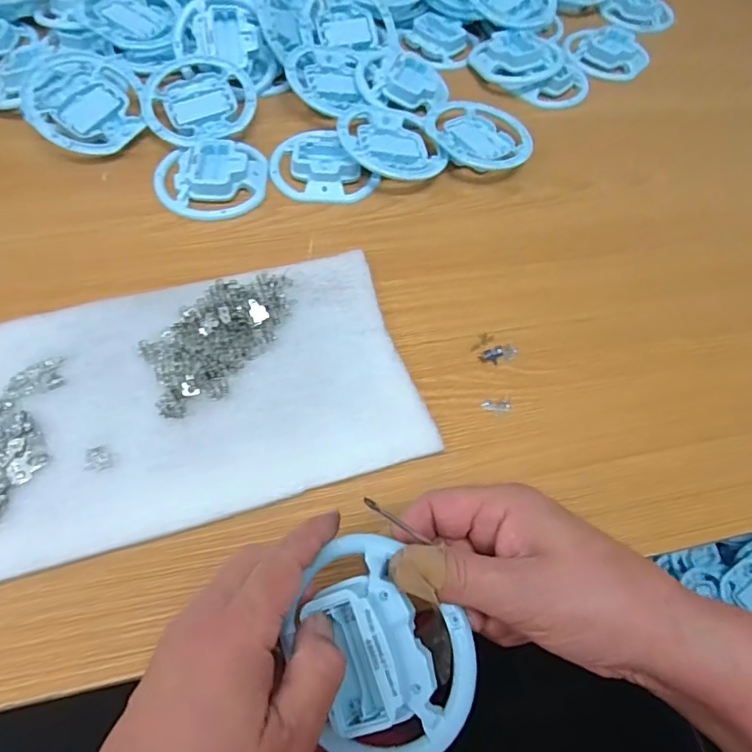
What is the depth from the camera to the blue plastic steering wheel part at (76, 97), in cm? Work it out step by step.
Edges: (20, 106), (140, 106)
Actual size across the line of sight ≈ 11.1 cm
Size in the image = 140 - 20 = 120 px
Focal length ≈ 530 px
Distance from the camera = focal length × actual size / size in the image = 530 × 11.1 / 120 = 49.0 cm
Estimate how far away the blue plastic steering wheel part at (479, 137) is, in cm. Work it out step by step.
Edges: (424, 118), (533, 151)
Actual size across the line of sight ≈ 11.1 cm
Size in the image = √((533 - 424)² + (151 - 118)²) = 114 px
Distance from the camera = focal length × actual size / size in the image = 530 × 11.1 / 114 = 51.6 cm
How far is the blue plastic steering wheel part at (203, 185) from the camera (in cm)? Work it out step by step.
Edges: (153, 180), (267, 180)
Actual size across the line of sight ≈ 10.2 cm
Size in the image = 267 - 153 = 114 px
Distance from the camera = focal length × actual size / size in the image = 530 × 10.2 / 114 = 47.4 cm
